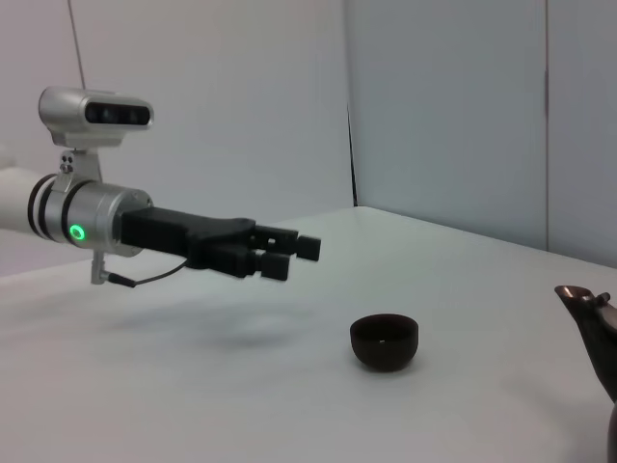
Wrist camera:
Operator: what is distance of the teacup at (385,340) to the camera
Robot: About 451 mm.
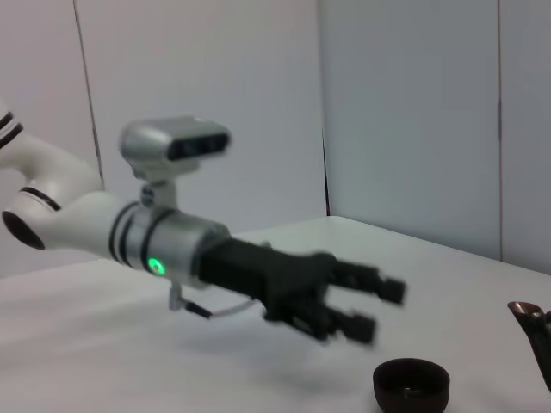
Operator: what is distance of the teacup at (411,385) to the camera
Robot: About 370 mm.
